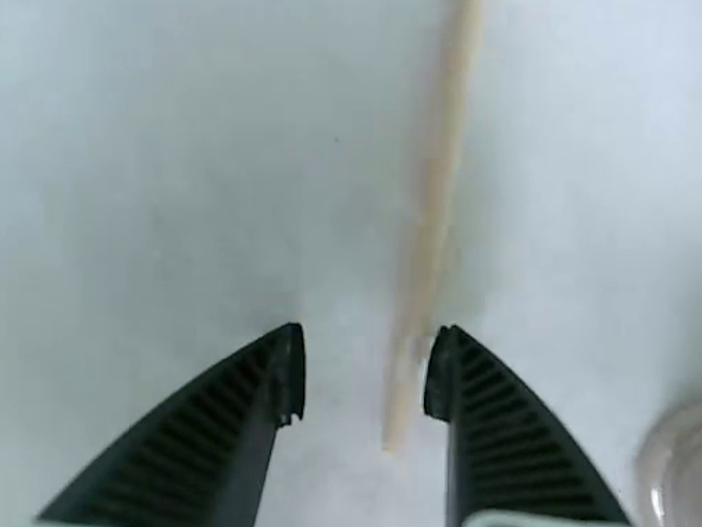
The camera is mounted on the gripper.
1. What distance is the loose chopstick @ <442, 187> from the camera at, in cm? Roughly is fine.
13 centimetres or so.
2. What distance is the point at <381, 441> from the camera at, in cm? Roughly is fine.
14 centimetres or so.
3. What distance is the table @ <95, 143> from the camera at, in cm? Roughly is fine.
12 centimetres or so.
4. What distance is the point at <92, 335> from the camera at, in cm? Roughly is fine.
13 centimetres or so.
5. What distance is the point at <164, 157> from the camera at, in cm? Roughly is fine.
13 centimetres or so.
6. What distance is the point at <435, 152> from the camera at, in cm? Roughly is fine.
13 centimetres or so.
